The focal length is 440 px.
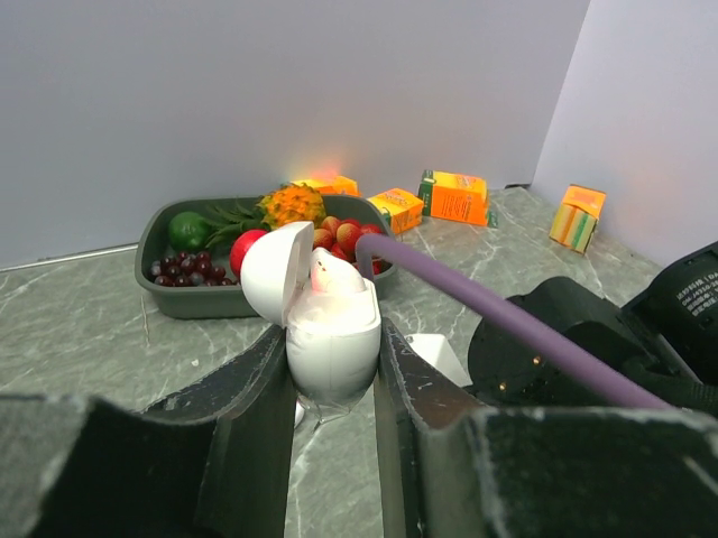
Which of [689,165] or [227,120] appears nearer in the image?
[227,120]

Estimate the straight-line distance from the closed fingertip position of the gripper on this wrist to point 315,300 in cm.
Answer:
3.1

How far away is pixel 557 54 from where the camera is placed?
2.856 ft

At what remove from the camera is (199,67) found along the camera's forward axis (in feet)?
2.061

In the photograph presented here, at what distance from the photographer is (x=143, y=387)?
47.8 cm

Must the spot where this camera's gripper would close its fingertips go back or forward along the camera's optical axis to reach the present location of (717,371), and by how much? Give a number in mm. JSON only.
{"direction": "forward", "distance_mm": 57}

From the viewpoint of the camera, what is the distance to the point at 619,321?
0.730 ft

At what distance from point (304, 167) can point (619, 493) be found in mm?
800

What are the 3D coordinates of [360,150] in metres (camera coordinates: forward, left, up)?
(0.823, -0.006, 0.227)

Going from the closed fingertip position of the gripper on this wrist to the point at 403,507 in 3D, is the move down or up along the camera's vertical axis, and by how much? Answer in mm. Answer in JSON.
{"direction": "down", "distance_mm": 17}

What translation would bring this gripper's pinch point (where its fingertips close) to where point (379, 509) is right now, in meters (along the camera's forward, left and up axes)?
(0.239, -0.026, -0.194)

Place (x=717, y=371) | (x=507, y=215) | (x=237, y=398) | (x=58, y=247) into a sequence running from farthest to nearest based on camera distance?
(x=507, y=215)
(x=58, y=247)
(x=717, y=371)
(x=237, y=398)

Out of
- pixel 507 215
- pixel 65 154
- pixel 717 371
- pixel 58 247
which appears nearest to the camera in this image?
pixel 717 371

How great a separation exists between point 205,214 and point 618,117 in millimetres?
778

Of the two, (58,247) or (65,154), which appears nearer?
(65,154)

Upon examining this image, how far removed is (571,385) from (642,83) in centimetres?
80.5

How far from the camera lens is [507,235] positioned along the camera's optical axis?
819 mm

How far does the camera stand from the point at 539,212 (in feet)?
2.990

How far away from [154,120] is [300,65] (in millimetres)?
237

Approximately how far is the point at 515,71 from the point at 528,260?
15.36 inches

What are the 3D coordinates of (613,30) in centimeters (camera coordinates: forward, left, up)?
(80.3, -47.2, 44.6)

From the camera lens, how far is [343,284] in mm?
132

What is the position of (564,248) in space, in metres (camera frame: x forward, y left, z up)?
(0.798, -0.379, 0.043)

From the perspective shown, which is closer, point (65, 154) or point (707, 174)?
point (65, 154)

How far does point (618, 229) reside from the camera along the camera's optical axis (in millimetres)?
871

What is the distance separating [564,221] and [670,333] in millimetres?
603

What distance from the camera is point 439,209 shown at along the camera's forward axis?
2.770 feet
